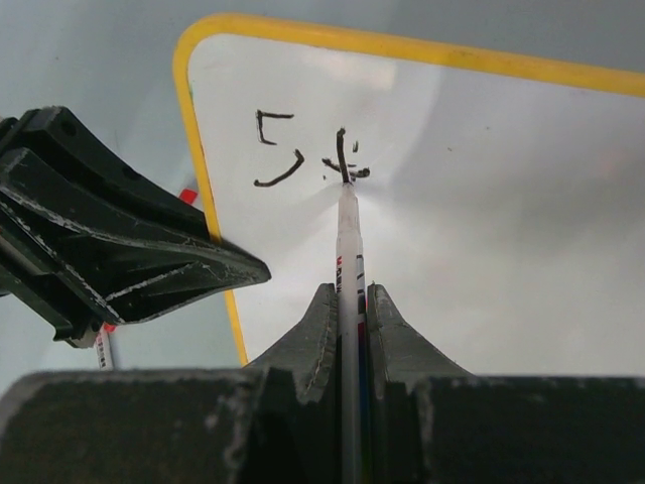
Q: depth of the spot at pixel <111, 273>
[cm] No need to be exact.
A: 22
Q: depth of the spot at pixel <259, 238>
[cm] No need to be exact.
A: 22
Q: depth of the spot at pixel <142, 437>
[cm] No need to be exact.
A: 3
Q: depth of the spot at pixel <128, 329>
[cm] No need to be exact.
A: 39
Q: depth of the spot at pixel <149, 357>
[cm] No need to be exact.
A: 39
